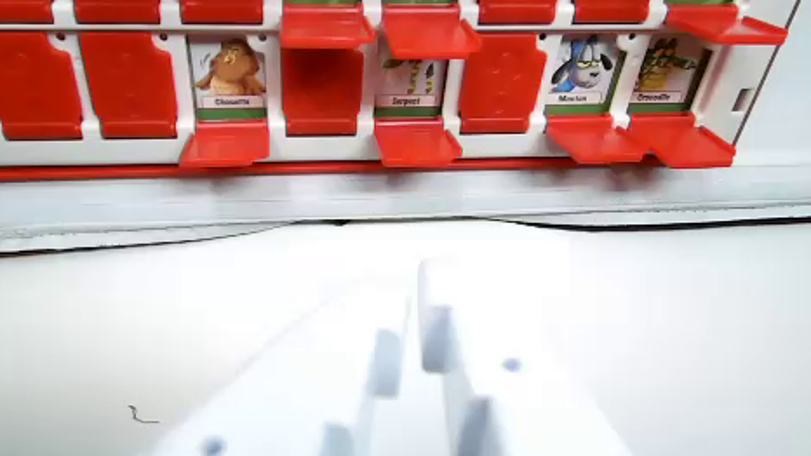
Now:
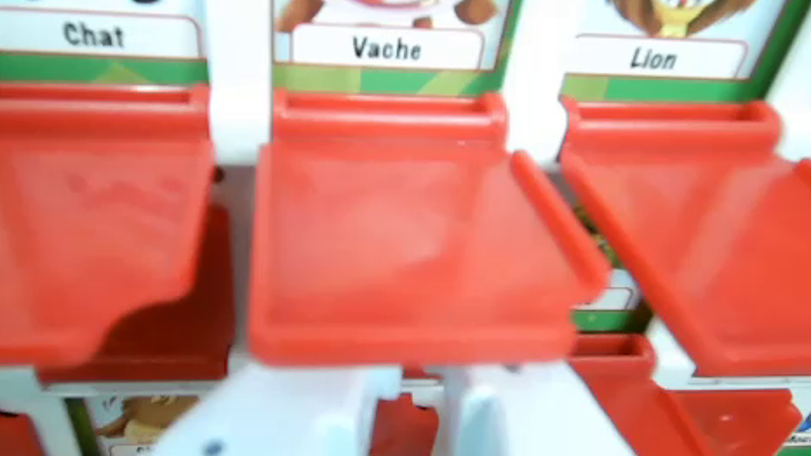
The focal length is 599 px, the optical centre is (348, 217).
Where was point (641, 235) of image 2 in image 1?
out of view
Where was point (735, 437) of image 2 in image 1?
[519, 68]
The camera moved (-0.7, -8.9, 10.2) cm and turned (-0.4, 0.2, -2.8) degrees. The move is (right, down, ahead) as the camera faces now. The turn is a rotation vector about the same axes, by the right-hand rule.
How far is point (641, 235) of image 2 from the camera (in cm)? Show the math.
Match in image 1: out of view, so can't triangulate
Estimated depth ≈ 5.4 cm
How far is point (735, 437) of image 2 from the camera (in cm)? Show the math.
Match in image 1: (519, 68)
Lens distortion: small
Without the rotation = (519, 68) rotated by (0.4, -0.2, 2.8) degrees = (524, 72)
Parallax in y = 72 - 437 = -365 px
Pixels from centre = 72 - 217 = -145 px
Depth = (focal length × move down - pixels from centre × move ahead) / parallax = (599 × (-8.9) - (-145) × 10.2) / (-365) = (-5331.1 - (-1479)) / (-365) = -3852.1 / (-365) = 10.6 cm
